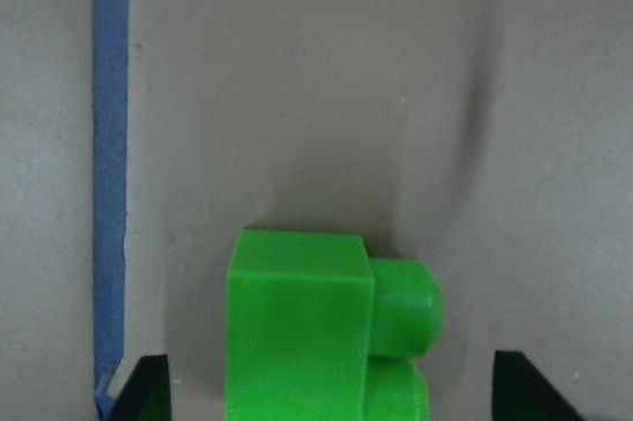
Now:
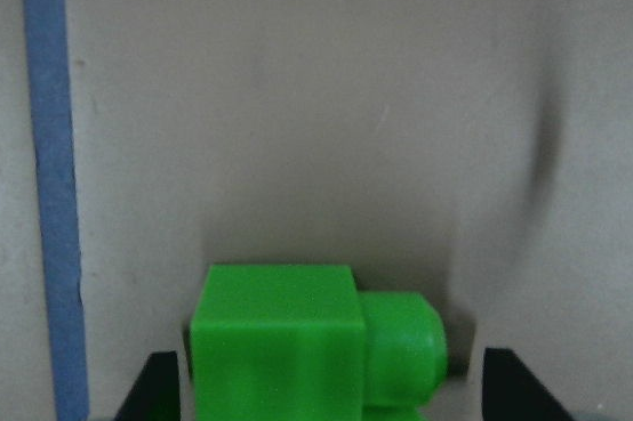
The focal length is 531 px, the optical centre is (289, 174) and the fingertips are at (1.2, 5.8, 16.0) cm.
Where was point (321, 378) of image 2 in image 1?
[335, 325]
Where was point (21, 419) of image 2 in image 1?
[62, 358]
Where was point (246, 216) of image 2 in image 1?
[273, 187]
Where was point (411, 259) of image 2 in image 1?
[416, 234]
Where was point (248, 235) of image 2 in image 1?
[274, 205]
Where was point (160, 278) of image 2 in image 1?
[195, 239]
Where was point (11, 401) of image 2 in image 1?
[55, 341]
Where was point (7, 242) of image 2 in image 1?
[63, 199]
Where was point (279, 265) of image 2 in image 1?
[299, 232]
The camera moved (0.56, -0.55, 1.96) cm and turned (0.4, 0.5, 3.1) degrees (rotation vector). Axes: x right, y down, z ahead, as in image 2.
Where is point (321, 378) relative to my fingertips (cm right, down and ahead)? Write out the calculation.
Same point in image 1: (335, 325)
Lens distortion: small
Corrected for the turn = (335, 325) rotated by (-0.4, -0.5, -3.1) degrees = (339, 326)
Shift in y = 326 - 378 = -52 px
Pixels from centre = 326 - 174 = 152 px
Depth = (focal length × move down - pixels from centre × move ahead) / shift = (531 × (-0.55) - 152 × 1.96) / (-52) = (-292.05 - 297.92) / (-52) = -589.97 / (-52) = 11.3 cm
Right of the camera = (x - centre x) × depth / focal length = (321 - 289) × 11.3 / 531 = 0.7 cm
Down from the camera = (y - centre y) × depth / focal length = (378 - 174) × 11.3 / 531 = 4.3 cm
From the fingertips = (right, down, depth) - fingertips = (0.7, 4.3, 11.3) - (1.2, 5.8, 16.0) = (-0.5, -1.5, -4.7) cm
Would the fingertips close on that exact spot? no
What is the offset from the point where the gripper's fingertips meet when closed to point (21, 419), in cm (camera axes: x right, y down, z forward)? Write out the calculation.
Same point in image 1: (62, 358)
Lens distortion: small
Corrected for the turn = (62, 358) rotated by (-0.4, -0.5, -3.1) degrees = (66, 375)
Shift in x = 66 - 21 = 45 px
Pixels from centre = 66 - 289 = -223 px
Depth = (focal length × move right - pixels from centre × move ahead) / shift = (531 × 0.56 - (-223) × 1.96) / 45 = (297.36 - (-437.08)) / 45 = 734.44 / 45 = 16.3 cm
Right of the camera = (x - centre x) × depth / focal length = (21 - 289) × 16.3 / 531 = -8.2 cm
Down from the camera = (y - centre y) × depth / focal length = (419 - 174) × 16.3 / 531 = 7.5 cm
From the fingertips = (right, down, depth) - fingertips = (-8.2, 7.5, 16.3) - (1.2, 5.8, 16.0) = (-9.4, 1.7, 0.3) cm
Would the fingertips close on that exact spot? no
